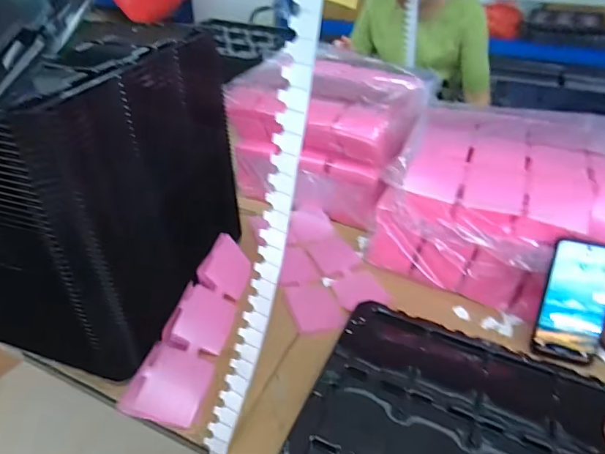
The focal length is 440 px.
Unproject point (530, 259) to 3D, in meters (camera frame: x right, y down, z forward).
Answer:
(0.303, 0.043, 0.586)

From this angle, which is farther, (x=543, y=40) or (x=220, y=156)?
(x=543, y=40)

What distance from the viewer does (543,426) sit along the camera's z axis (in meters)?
0.499

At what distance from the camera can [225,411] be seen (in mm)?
503

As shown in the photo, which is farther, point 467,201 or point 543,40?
point 543,40

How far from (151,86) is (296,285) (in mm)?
373

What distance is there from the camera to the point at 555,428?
0.493 m

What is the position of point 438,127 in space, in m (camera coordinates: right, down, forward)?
(0.220, -0.161, 0.712)

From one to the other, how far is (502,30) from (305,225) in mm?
1767

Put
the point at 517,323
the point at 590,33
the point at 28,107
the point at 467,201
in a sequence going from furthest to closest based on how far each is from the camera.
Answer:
the point at 590,33
the point at 517,323
the point at 467,201
the point at 28,107

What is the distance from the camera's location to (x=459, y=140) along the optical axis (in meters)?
0.692

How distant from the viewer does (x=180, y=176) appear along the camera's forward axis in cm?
60.1

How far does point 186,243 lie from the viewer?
63.9 centimetres

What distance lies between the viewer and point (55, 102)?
39.1 centimetres

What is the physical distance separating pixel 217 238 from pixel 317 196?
0.723 feet

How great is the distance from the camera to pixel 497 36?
206.6cm

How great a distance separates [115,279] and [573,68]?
226.3 cm

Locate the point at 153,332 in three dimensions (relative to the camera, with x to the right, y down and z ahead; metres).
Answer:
(-0.200, 0.142, 0.593)

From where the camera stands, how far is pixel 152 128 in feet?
1.724

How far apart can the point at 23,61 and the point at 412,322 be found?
20.96 inches

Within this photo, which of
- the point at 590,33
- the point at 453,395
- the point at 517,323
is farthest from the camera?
the point at 590,33

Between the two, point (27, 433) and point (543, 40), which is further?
point (543, 40)

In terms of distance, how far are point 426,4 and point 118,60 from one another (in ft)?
3.614
